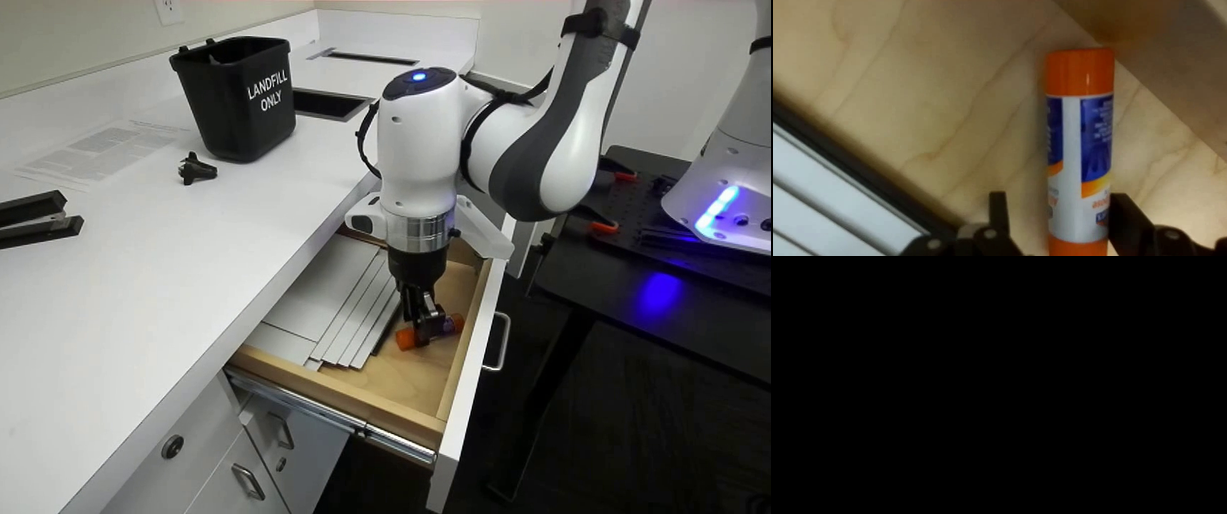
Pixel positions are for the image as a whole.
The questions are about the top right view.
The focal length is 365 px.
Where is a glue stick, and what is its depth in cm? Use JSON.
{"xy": [1080, 163], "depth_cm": 14.6}
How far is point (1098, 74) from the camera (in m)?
0.136
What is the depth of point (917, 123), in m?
0.156
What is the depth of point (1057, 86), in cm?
14.1
